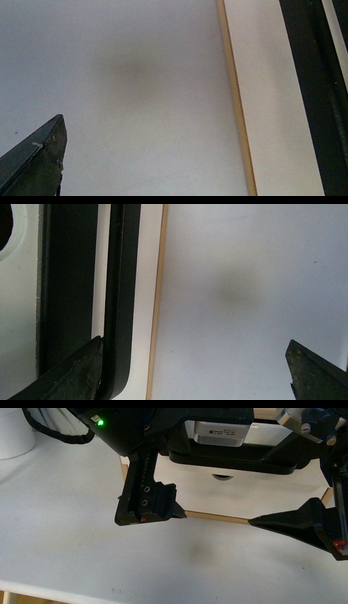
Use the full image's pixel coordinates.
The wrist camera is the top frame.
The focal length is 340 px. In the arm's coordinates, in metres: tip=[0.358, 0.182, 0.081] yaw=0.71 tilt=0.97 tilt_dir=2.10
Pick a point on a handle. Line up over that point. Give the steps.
Handle: at (309, 38)
Where the gripper would land: (127, 167)
Offset right in the image ≈ 0.029 m
Offset up in the image ≈ 0.024 m
Image right, in the arm's axes = (cos(yaw), sin(yaw)) = (cos(0.71), sin(0.71)) = (0.758, 0.652)
Image up, in the arm's axes = (-sin(yaw), cos(yaw)) = (-0.652, 0.758)
Move = offset right × image right + offset up × image up = 0.029 × (0.758, 0.652) + 0.024 × (-0.652, 0.758) = (0.006, 0.037) m
Goal = tip + move = (0.358, 0.182) + (0.006, 0.037) = (0.364, 0.219) m
Length of the move = √(0.006² + 0.037²) = 0.037 m
Lined up to begin with (within 0.02 m)? 0.037 ≥ 0.02, so no
